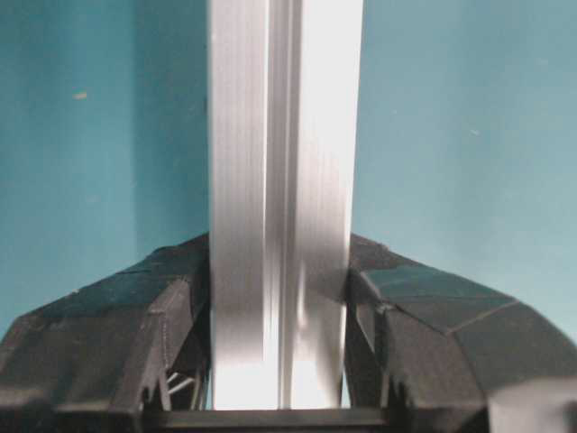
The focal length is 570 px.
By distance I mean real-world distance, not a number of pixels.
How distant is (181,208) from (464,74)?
0.133 m

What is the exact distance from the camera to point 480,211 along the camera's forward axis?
9.92 inches

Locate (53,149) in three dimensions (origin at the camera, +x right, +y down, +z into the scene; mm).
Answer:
(-96, -27, 245)

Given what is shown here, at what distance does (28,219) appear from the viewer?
0.824 ft

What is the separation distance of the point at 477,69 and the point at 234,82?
15.6 cm

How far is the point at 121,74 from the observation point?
0.239 meters

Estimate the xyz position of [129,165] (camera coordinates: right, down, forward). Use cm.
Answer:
(-6.4, -2.0, 24.7)

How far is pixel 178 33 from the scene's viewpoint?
0.773ft

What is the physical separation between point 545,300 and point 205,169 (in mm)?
165

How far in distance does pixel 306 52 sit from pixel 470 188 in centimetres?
15.7

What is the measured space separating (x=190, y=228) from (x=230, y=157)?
138 mm

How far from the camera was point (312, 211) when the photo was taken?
12.0 centimetres

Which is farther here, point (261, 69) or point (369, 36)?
point (369, 36)

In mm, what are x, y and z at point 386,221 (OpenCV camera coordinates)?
(48, 4, 253)

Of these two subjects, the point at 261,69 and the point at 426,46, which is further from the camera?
the point at 426,46

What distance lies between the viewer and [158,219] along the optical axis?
25.2 cm

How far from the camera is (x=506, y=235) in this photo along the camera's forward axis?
0.254m

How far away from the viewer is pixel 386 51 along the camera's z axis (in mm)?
237

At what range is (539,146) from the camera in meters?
0.246
